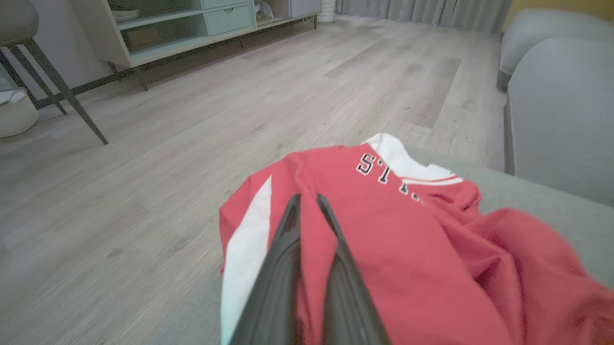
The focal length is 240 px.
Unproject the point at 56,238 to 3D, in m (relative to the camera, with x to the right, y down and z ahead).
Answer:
(-0.728, 0.162, 0.646)

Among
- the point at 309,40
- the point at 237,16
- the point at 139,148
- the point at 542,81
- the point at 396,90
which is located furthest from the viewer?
the point at 309,40

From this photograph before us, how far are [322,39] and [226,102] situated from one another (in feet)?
4.649

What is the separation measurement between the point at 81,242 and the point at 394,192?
2.844 feet

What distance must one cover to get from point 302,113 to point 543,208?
1020mm

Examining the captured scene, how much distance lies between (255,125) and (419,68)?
1249 mm

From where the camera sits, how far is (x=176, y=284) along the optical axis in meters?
0.555

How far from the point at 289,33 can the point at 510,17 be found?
208.2 centimetres

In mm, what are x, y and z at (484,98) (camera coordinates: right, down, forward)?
(969, -464, 1254)

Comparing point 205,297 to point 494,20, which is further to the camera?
point 494,20

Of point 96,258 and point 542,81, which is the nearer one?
point 96,258

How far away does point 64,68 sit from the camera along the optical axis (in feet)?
4.163

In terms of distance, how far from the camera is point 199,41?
1.482 metres

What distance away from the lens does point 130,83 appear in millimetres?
1473

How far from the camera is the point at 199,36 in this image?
1573 mm

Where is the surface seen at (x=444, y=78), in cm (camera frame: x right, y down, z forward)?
(87.9, -67.3, 147.4)

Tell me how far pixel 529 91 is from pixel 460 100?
0.466 m

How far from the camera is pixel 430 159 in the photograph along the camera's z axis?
31.0 cm

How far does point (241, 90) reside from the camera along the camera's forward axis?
4.435ft

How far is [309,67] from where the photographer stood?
1.629 metres

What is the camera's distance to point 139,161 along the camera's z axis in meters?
0.894

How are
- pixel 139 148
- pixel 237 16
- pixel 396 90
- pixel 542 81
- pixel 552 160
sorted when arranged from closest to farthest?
pixel 552 160 → pixel 542 81 → pixel 139 148 → pixel 396 90 → pixel 237 16

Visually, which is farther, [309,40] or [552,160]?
[309,40]
